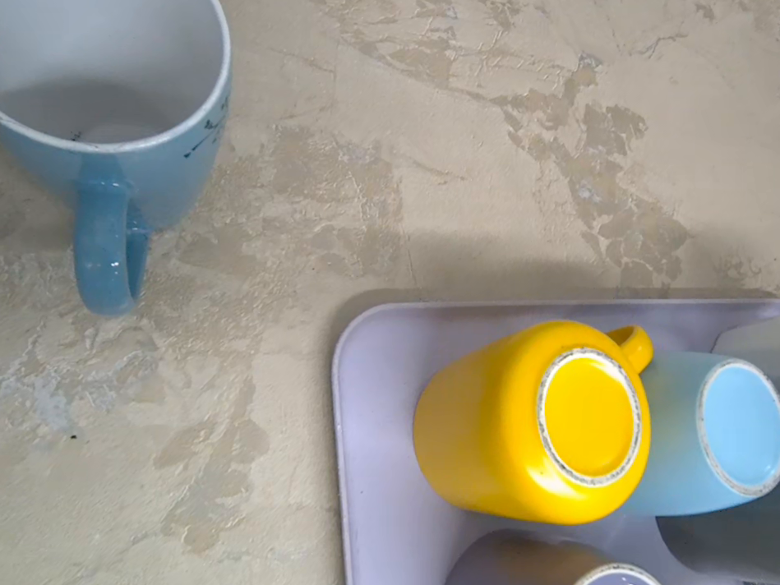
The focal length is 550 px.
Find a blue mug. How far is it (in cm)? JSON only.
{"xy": [76, 16], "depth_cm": 21.2}
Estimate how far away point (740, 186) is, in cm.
45.5
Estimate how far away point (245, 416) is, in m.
0.27
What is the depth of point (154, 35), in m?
0.22
